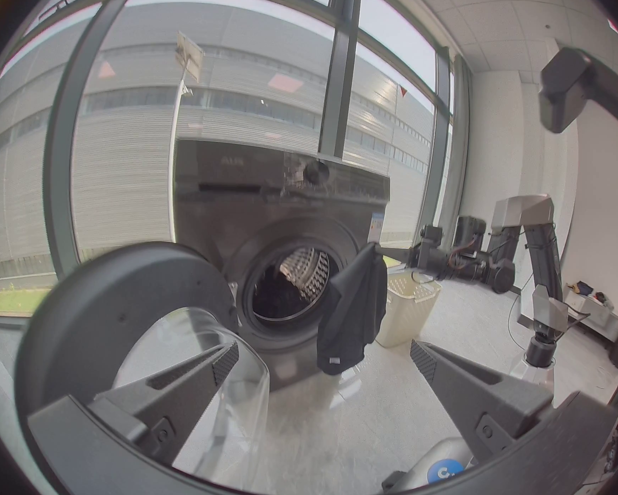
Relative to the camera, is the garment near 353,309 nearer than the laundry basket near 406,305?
Yes

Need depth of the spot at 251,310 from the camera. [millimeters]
450 millimeters

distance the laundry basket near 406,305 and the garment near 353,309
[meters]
0.603 meters

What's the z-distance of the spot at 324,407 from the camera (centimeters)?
56.0 centimeters

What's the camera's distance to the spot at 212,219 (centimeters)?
33.7 centimeters

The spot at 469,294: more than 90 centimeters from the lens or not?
Yes

